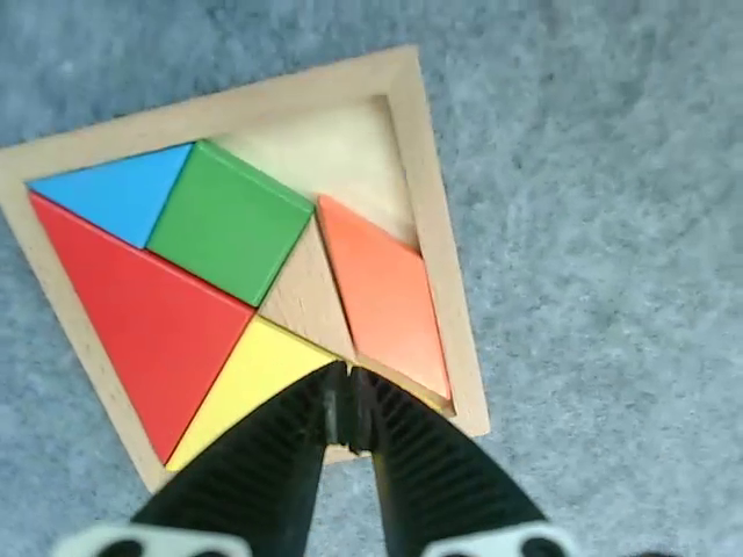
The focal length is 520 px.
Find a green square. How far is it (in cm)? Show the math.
Location: (228, 223)
Opposite edges: (170, 190), (287, 256)
Apparent size = √((287 - 170)² + (256 - 190)²) = 134 px
Real size ≈ 3.6 cm
Depth = focal length · real size / apparent size = 520 · 3.6 / 134 = 14.0 cm
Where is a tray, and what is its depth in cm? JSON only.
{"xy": [438, 237], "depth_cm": 14.9}
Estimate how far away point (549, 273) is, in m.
0.160
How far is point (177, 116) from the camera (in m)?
0.137
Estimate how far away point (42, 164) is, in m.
0.141
